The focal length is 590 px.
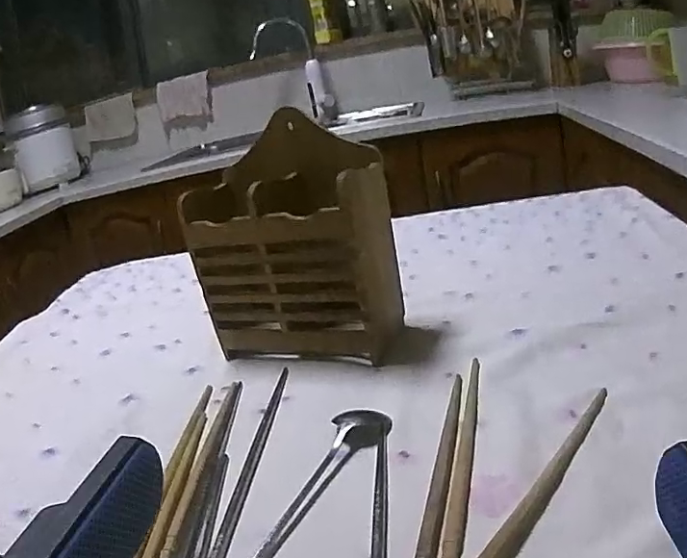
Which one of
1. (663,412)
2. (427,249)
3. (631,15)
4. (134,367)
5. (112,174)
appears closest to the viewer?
(663,412)

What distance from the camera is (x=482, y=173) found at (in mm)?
1425

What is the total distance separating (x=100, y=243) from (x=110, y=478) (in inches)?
67.08

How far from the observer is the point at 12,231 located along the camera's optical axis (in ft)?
4.60

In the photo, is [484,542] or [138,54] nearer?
[484,542]

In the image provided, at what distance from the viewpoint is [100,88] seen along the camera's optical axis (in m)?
2.21

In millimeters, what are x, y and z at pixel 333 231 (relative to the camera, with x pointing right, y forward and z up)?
(-7, 390, 31)

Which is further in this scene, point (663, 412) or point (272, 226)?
point (272, 226)

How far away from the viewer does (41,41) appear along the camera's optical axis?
217.1 centimetres

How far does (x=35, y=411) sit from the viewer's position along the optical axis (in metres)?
0.45

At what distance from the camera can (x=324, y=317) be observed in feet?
1.38

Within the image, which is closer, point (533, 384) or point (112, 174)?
point (533, 384)

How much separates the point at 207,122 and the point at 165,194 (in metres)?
0.56

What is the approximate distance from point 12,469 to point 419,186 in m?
1.23

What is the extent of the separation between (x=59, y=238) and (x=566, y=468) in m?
1.66

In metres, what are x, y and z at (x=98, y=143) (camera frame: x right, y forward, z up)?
(-0.950, 2.105, 0.510)

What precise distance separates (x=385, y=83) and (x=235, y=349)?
5.205 feet

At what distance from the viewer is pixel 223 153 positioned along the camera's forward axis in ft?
5.17

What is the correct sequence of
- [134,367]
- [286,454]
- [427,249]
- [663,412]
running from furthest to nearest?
[427,249]
[134,367]
[286,454]
[663,412]

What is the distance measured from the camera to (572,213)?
2.109 ft

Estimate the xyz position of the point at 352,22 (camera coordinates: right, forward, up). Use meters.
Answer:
(0.017, 1.912, 0.881)

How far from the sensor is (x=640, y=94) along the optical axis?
4.074 feet

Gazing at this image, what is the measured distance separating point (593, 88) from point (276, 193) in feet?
4.67
